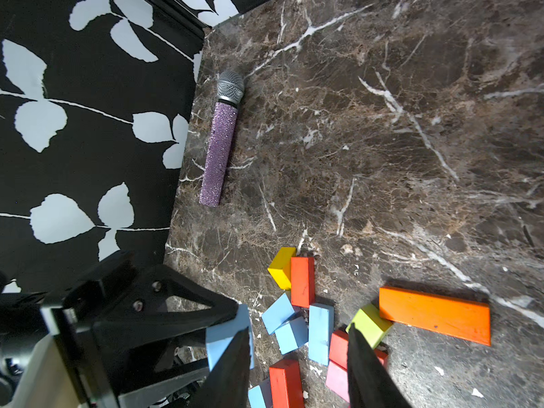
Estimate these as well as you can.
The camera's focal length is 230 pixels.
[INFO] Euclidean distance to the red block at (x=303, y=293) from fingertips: 212 mm
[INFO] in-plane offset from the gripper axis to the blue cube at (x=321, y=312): 31 mm right, 142 mm down
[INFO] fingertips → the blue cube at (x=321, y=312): 199 mm
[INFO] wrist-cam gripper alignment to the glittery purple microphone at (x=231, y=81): 118 mm left, 97 mm up
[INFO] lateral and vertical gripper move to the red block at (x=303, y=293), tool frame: 9 mm right, 139 mm down
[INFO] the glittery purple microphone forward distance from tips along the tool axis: 398 mm
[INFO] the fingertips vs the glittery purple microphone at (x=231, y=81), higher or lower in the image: lower
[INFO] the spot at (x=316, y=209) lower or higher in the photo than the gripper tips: higher
